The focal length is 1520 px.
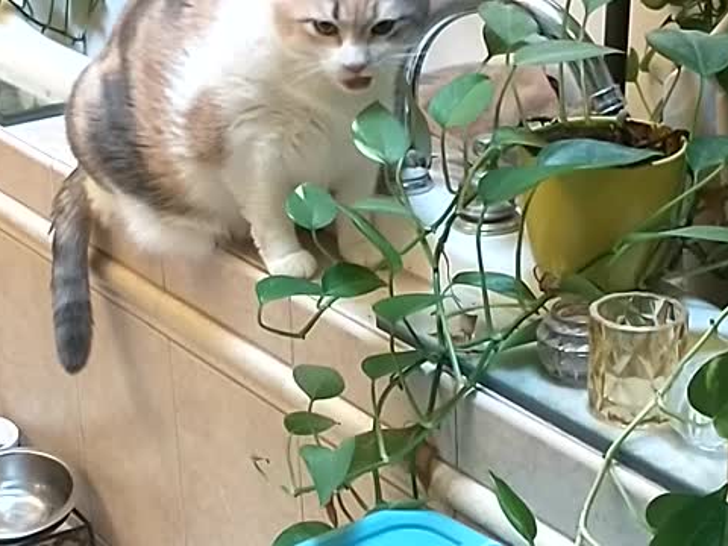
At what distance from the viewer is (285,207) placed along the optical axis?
1207 millimetres

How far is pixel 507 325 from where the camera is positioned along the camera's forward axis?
114 cm

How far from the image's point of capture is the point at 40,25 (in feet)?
6.90

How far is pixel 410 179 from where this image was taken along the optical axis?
4.49ft

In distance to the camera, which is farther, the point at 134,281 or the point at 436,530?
the point at 134,281

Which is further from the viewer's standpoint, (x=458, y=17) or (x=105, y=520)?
(x=105, y=520)

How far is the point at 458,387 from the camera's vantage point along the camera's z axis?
42.7 inches

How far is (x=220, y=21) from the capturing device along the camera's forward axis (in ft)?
4.14

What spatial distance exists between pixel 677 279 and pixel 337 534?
13.9 inches

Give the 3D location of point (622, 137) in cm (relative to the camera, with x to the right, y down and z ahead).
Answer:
(19, -10, 113)

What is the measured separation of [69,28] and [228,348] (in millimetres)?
876

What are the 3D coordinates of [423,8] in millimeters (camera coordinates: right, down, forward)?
(47, -210, 1207)

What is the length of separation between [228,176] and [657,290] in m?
0.38

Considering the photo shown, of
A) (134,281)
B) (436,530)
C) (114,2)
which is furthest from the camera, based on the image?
(114,2)

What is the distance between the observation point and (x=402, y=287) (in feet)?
4.02

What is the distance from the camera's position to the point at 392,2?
116 cm

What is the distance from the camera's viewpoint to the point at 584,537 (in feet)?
3.16

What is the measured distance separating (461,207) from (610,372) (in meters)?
0.17

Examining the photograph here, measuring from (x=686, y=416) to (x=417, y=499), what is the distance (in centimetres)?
23

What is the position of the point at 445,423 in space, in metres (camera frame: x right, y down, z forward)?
(0.06, 0.11, 1.12)

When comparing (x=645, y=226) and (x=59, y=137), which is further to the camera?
(x=59, y=137)

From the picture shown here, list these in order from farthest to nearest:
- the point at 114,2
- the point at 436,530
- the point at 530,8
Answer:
1. the point at 114,2
2. the point at 530,8
3. the point at 436,530

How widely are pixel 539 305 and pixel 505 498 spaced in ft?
0.57
